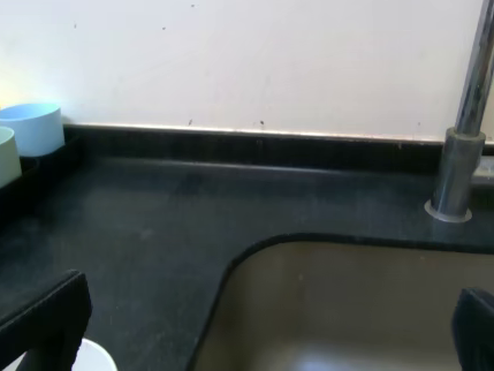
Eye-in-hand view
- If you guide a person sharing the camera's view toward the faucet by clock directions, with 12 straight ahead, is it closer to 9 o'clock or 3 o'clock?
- 3 o'clock
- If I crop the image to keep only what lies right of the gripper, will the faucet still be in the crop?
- yes
